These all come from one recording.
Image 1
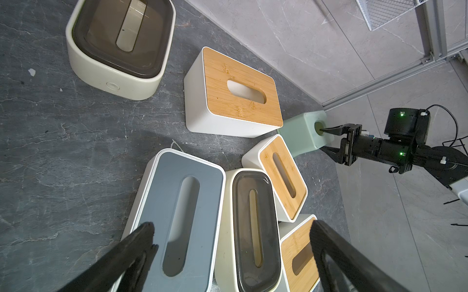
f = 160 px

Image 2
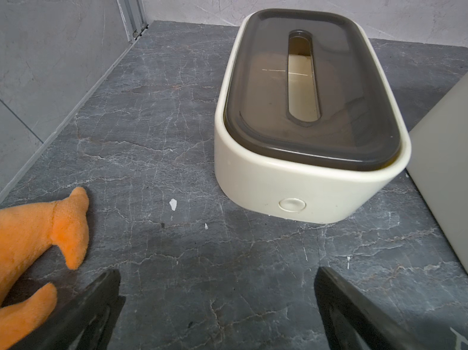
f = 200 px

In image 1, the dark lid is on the left.
